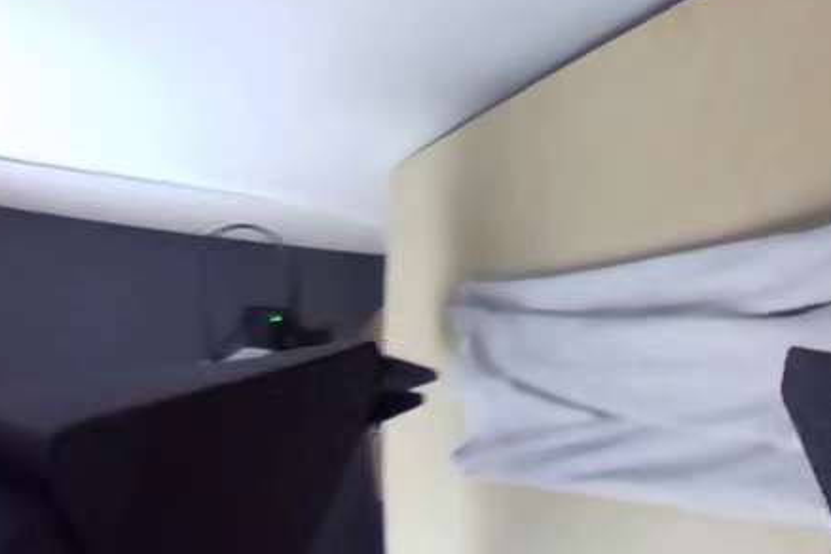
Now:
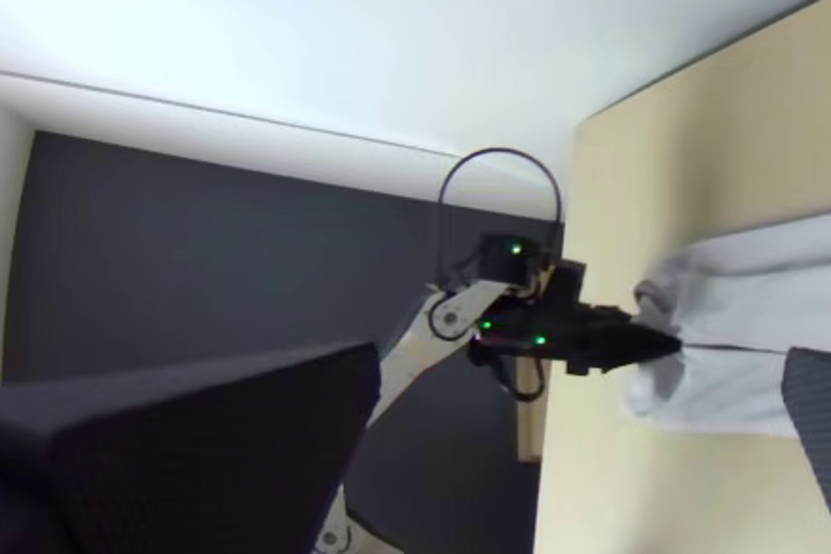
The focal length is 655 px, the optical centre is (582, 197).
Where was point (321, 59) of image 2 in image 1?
[132, 109]
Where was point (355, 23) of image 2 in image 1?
[157, 73]
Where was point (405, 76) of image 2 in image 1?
[215, 124]
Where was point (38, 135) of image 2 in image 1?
out of view
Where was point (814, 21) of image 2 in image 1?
[618, 56]
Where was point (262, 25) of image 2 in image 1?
[70, 77]
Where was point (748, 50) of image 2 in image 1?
[552, 87]
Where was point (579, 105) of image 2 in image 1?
[393, 146]
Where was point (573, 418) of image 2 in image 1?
[406, 473]
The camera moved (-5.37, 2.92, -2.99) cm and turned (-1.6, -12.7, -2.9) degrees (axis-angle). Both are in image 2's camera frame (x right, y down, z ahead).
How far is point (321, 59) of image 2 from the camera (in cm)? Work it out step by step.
Match in image 1: (132, 109)
Lens distortion: too large to triangulate
Estimated depth ≈ 84.4 cm
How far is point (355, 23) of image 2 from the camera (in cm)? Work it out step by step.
Match in image 1: (157, 73)
Lens distortion: too large to triangulate
Estimated depth ≈ 72.5 cm
